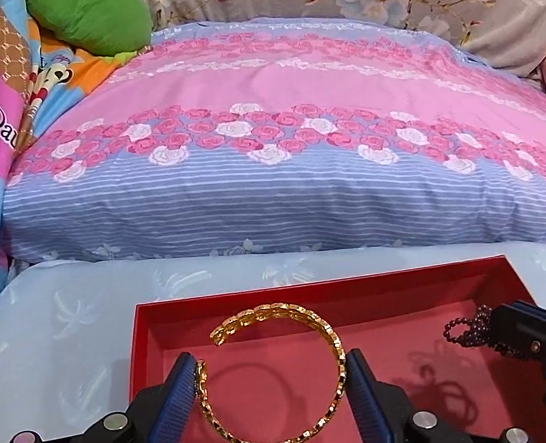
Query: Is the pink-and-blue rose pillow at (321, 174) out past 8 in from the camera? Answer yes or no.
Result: yes
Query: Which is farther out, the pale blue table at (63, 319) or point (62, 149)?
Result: point (62, 149)
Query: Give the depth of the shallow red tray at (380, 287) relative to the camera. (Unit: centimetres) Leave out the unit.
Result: 18.2
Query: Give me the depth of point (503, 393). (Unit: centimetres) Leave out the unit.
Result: 15.8
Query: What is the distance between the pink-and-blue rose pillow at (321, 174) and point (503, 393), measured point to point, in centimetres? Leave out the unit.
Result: 22.2
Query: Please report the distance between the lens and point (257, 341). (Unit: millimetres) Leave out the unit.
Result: 192
